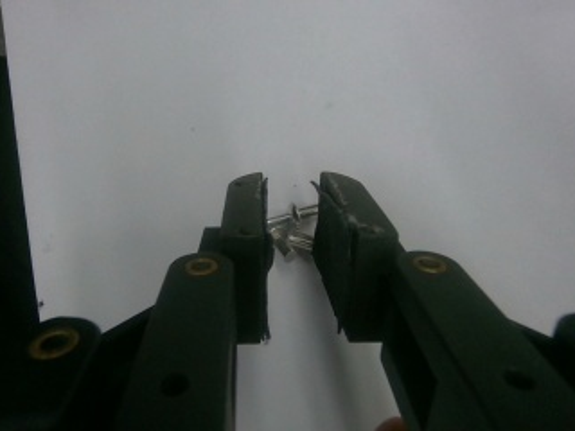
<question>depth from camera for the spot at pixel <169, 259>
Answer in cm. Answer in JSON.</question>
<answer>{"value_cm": 13.3}</answer>
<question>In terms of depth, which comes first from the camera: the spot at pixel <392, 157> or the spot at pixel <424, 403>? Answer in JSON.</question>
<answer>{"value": "spot at pixel <424, 403>"}</answer>
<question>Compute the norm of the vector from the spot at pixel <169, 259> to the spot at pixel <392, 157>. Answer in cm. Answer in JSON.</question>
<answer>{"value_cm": 8.4}</answer>
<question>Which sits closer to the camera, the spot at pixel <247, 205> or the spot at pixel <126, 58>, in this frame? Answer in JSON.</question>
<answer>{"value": "spot at pixel <247, 205>"}</answer>
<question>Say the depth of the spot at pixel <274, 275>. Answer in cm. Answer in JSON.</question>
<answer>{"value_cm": 13.0}</answer>
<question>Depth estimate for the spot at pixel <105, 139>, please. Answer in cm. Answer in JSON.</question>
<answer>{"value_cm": 14.5}</answer>
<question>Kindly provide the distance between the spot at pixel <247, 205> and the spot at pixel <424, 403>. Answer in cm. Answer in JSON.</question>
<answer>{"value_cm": 5.4}</answer>
